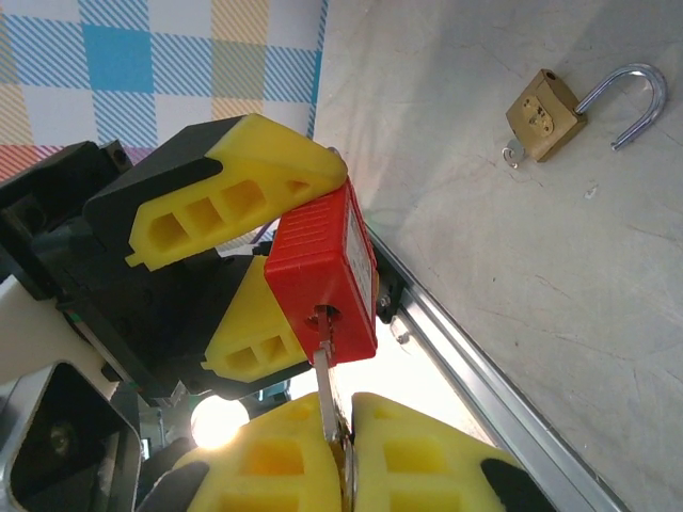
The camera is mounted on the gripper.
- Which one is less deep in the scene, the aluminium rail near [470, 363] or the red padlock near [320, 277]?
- the red padlock
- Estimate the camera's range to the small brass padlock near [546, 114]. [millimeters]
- around 272 millimeters
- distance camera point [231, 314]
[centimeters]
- around 16 centimeters
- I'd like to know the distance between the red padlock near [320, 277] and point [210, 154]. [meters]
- around 0.04 meters
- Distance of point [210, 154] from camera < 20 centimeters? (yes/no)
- yes
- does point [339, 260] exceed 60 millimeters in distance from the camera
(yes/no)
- yes
